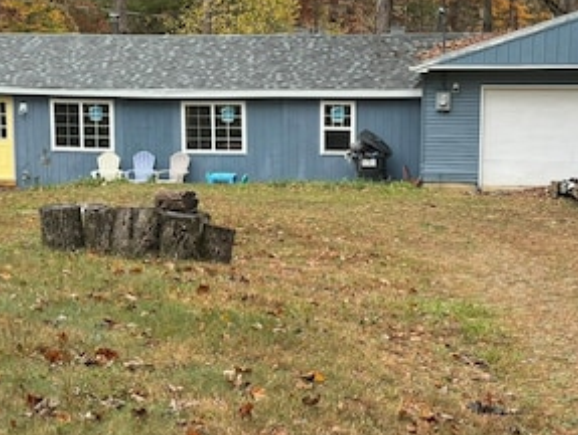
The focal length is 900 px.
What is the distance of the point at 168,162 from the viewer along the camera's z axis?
19589 millimetres

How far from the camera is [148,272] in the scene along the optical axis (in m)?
8.09

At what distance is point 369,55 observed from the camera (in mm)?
19871

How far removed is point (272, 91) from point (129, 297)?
39.4ft

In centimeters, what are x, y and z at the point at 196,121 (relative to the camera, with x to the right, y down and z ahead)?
(-201, -209, 1949)

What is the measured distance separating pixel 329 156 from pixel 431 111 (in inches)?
96.3

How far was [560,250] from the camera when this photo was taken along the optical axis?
1121 centimetres

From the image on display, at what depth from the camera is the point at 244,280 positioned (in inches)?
328

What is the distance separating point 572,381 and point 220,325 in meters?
2.53

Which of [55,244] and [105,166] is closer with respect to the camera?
[55,244]

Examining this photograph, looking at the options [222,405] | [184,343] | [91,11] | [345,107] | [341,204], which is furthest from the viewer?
[91,11]

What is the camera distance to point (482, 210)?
47.9 feet

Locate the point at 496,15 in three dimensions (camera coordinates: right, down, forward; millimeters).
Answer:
(7931, -7745, 33953)

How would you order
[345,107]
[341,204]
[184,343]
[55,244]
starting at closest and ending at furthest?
[184,343], [55,244], [341,204], [345,107]

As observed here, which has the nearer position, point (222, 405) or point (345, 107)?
point (222, 405)

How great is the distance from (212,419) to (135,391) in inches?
21.9

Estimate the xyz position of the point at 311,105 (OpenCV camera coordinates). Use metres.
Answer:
(0.47, -2.37, 18.95)

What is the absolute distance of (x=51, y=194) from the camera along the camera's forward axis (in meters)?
16.0

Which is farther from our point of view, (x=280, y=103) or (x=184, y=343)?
(x=280, y=103)

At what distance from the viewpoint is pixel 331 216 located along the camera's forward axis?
44.6 feet

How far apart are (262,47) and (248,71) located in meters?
1.48

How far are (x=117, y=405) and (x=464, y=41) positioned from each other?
625 inches

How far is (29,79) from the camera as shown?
64.9 ft
